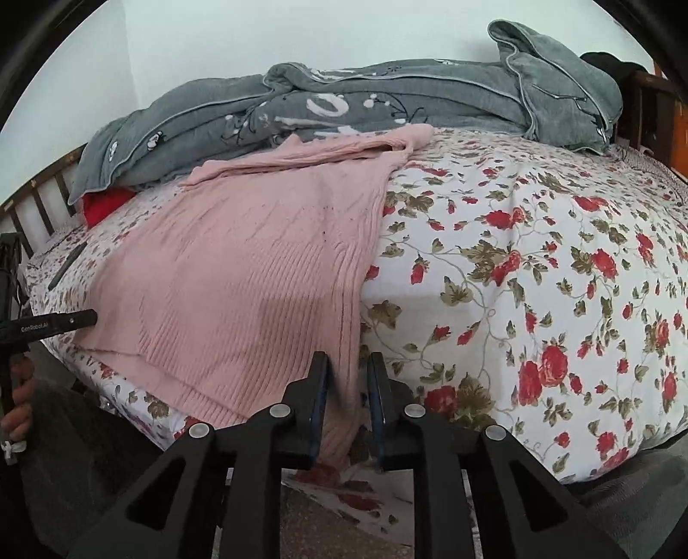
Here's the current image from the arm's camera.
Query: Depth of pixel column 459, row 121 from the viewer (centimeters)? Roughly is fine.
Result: 45cm
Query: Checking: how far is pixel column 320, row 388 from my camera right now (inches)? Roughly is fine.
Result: 4in
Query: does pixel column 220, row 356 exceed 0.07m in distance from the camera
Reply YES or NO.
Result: YES
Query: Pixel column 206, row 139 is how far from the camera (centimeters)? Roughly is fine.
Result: 54cm
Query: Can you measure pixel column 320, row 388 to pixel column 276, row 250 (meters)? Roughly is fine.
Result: 0.10m
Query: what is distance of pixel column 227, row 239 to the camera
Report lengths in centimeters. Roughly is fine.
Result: 17cm
